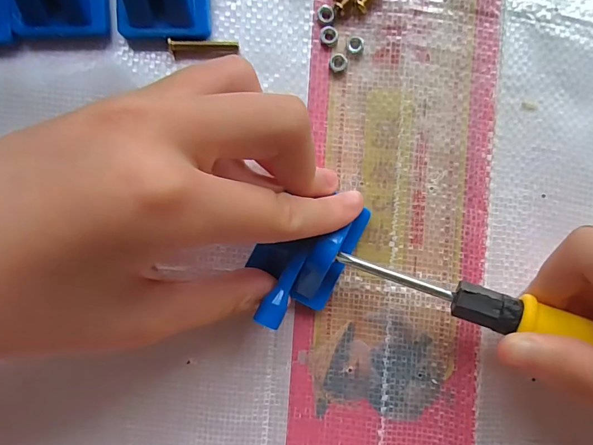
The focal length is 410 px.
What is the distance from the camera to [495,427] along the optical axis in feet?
0.496

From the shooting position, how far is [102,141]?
101mm

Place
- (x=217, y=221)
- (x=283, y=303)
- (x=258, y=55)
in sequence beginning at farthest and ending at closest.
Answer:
1. (x=258, y=55)
2. (x=283, y=303)
3. (x=217, y=221)

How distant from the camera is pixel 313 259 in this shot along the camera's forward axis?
14.8cm

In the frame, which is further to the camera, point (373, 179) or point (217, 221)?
point (373, 179)

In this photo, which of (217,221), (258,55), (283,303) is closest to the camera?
(217,221)

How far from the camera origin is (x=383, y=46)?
0.162m

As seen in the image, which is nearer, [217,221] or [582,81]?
[217,221]

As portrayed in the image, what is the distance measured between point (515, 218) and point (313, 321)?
91 mm

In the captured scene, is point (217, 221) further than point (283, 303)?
No

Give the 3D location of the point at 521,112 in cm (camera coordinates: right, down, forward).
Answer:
(9.1, -4.5, 15.6)

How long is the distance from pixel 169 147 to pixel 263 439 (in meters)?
0.120

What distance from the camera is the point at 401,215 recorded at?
0.520 feet

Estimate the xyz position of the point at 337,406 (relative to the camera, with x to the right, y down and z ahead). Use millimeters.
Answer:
(16, 73, 159)

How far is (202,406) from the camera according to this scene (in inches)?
6.42

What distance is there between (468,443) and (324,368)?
0.209ft

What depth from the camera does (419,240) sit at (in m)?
0.158

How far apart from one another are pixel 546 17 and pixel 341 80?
86mm

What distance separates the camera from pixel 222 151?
0.116 meters

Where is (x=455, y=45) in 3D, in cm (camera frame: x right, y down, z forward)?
(6.4, -7.1, 15.9)

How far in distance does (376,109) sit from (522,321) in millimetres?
96

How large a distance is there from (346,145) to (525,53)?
81 mm

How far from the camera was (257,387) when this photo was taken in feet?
0.531
